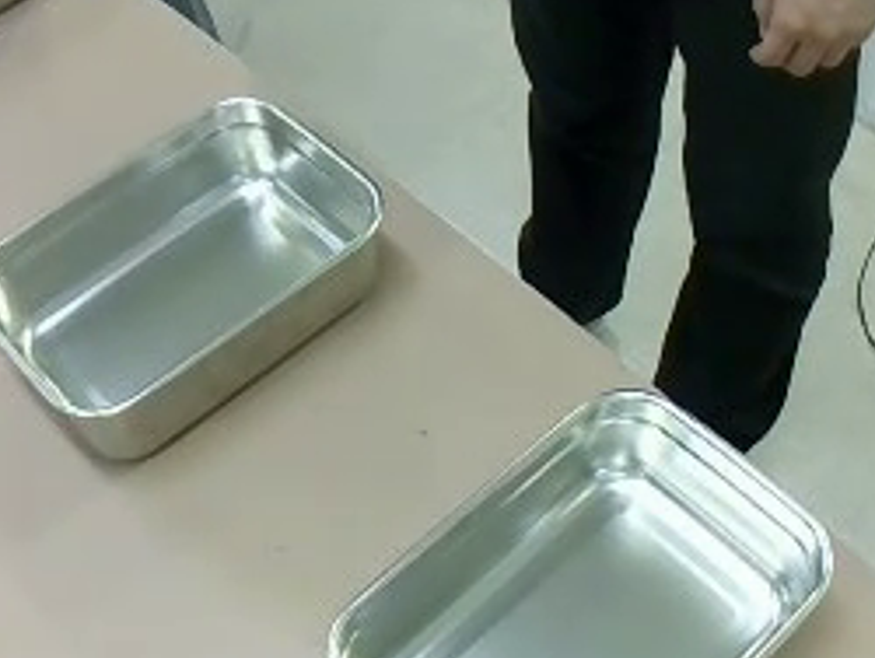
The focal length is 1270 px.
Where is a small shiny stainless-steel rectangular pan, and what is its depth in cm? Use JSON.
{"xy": [173, 281], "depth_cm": 64.1}
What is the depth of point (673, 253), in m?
1.797
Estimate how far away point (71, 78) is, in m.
0.736
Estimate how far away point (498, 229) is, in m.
1.845
